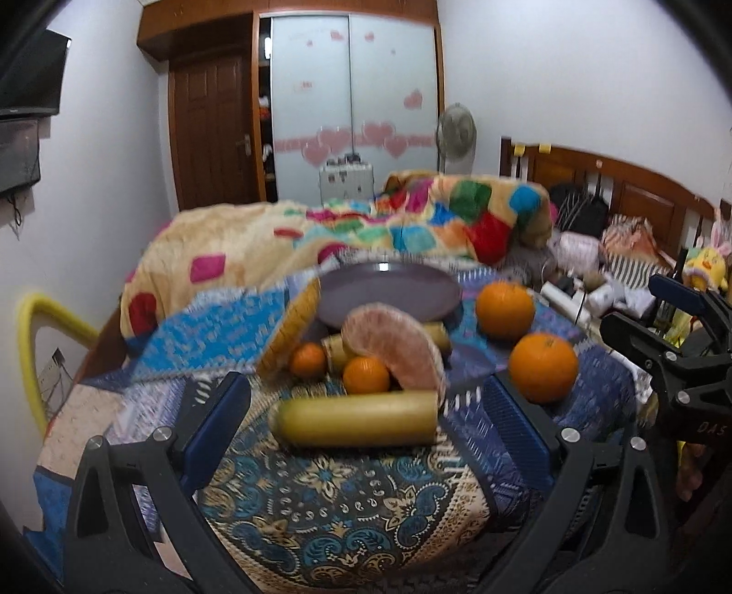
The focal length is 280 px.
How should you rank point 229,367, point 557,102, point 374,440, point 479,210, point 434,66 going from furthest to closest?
point 434,66, point 557,102, point 479,210, point 229,367, point 374,440

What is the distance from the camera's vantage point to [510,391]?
0.09 m

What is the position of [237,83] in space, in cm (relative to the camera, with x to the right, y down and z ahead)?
(-118.3, -192.3, 181.3)

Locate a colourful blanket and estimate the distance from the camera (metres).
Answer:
(366, 229), 0.736 metres

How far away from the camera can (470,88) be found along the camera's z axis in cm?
158.9

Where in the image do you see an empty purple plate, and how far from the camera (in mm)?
(389,293), 360 mm

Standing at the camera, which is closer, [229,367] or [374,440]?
[374,440]

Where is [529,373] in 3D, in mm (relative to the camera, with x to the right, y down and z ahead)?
(123, 60, 183)

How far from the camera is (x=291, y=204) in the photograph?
3.411 ft

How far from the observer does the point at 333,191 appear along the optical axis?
1730 mm

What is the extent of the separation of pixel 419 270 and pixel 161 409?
35.8 centimetres

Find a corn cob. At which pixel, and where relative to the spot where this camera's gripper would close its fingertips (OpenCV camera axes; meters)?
(293, 331), offset (-0.061, -0.004, 0.097)

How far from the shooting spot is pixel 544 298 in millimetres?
682

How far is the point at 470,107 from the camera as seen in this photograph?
166.1 cm

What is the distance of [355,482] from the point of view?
0.15 meters

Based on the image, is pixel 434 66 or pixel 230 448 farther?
pixel 434 66

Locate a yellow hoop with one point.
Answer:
[41,347]

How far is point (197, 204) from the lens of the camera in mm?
2229

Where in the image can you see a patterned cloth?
(348, 498)

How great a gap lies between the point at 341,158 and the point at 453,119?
82.4cm

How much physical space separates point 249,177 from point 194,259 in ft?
6.83

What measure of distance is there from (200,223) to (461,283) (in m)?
0.70

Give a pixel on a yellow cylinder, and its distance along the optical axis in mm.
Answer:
(357, 423), 162 mm
